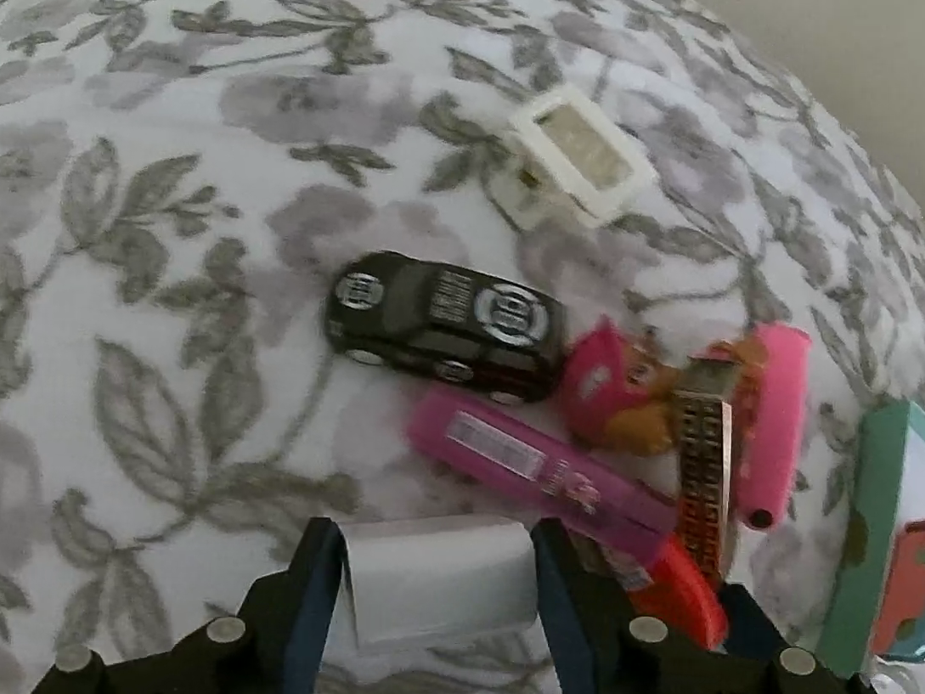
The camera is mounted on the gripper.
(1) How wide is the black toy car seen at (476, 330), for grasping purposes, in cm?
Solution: roughly 3.1 cm
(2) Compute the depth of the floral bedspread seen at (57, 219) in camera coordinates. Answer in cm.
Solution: I'd estimate 15.0 cm.
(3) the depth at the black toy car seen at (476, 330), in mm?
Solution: Around 138 mm.
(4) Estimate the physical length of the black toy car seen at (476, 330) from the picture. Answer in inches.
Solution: My estimate is 2.7 in.
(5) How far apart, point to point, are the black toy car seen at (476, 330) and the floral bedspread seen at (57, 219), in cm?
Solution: Estimated: 15.9 cm.
